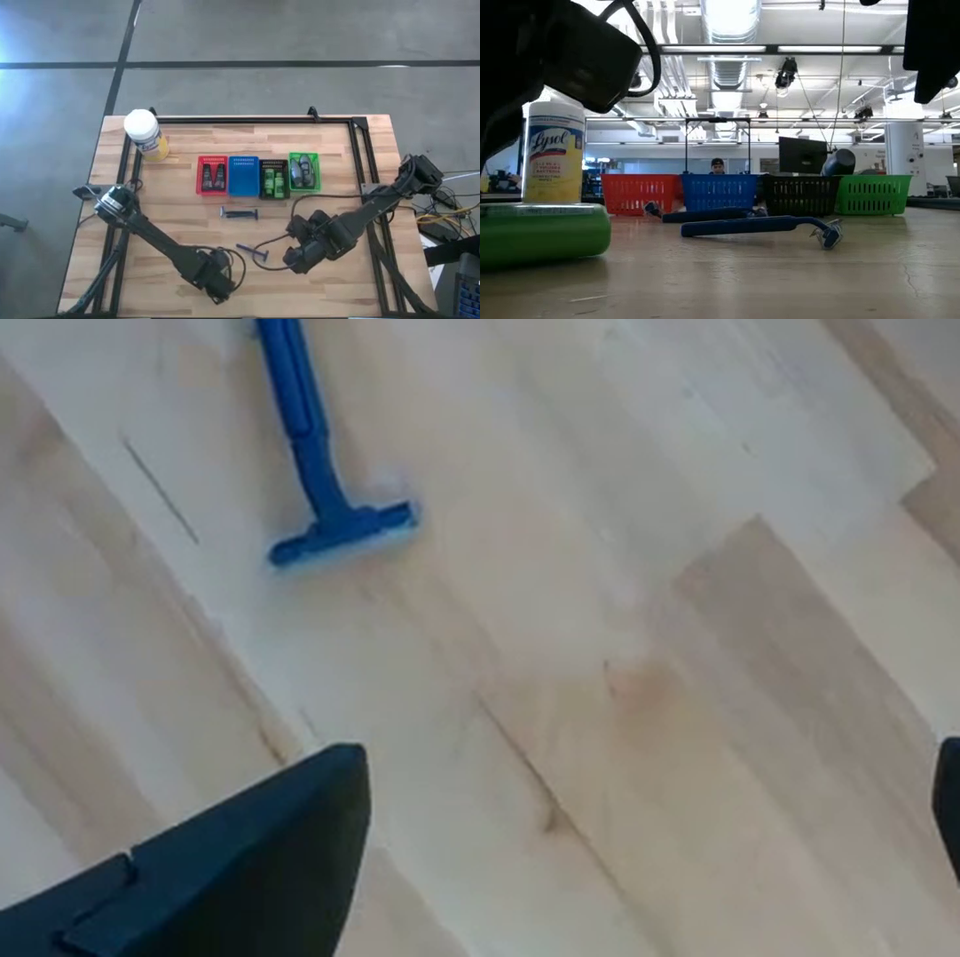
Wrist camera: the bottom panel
- How far is the razor near [297, 373] displaced sideways from the gripper fingers (mm)? No need to be exact. Answer in JSON. Count right as positive.
- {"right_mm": -87}
- Homework: given the wrist camera view, must the robot's hand move up or down to point directly at the razor near [297, 373]? Answer in JSON.
- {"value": "up"}
